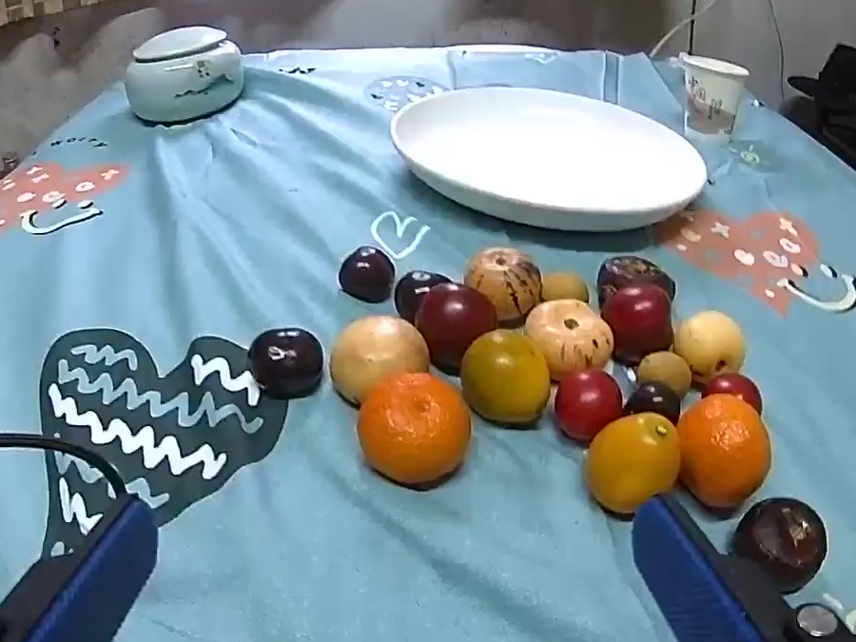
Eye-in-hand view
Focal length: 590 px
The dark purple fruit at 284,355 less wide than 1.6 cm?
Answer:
No.
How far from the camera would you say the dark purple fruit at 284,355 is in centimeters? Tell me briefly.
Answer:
Approximately 26.7 cm.
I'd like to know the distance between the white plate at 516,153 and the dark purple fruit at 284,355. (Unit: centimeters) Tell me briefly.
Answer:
Best guess: 30.7 cm.
